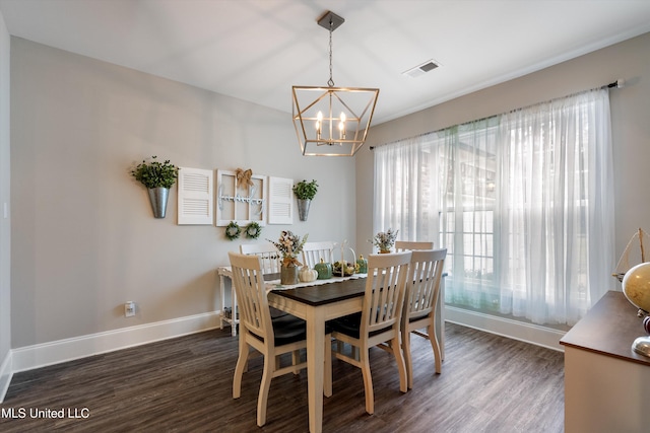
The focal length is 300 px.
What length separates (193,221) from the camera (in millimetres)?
3445

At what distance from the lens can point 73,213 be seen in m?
2.79

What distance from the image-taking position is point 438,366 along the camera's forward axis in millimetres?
2469

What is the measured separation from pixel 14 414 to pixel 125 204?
1.80m

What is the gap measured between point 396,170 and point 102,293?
151 inches

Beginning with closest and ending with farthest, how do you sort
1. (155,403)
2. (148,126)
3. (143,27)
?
(155,403) → (143,27) → (148,126)

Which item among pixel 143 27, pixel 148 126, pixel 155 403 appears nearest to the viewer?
pixel 155 403

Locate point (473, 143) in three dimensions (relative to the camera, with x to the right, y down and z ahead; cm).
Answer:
(178, -87, 355)

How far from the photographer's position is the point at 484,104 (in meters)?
3.49

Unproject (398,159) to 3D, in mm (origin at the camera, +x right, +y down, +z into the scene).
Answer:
(1086, -839, 4379)

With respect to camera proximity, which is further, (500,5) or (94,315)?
(94,315)

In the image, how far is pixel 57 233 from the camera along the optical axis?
271 centimetres

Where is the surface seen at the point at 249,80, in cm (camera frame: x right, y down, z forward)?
(-86, -154, 337)

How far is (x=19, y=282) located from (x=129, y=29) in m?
2.35

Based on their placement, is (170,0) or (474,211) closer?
(170,0)

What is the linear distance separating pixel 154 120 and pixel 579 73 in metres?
4.32

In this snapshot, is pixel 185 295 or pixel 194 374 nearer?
pixel 194 374

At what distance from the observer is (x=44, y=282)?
2646mm

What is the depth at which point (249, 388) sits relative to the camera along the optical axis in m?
2.26

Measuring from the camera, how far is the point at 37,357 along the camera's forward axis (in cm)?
260

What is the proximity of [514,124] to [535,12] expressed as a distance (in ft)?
3.80

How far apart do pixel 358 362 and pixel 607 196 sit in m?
2.63

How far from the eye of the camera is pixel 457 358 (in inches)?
109
